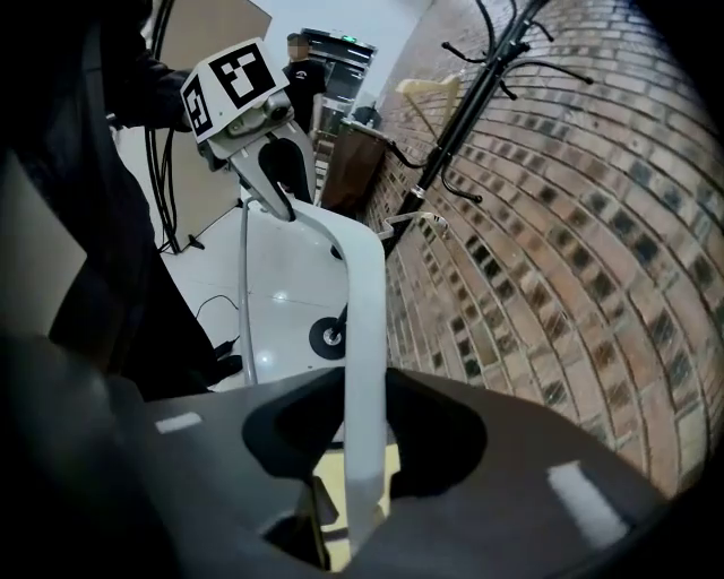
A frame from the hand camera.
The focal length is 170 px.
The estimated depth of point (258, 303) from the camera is 100.2 centimetres.
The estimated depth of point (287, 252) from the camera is 136.3 centimetres.
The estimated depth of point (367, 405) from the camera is 8.5 centimetres.
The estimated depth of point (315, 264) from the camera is 140.5 centimetres.
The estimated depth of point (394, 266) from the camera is 91.5 centimetres.
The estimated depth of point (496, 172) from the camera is 38.7 centimetres.
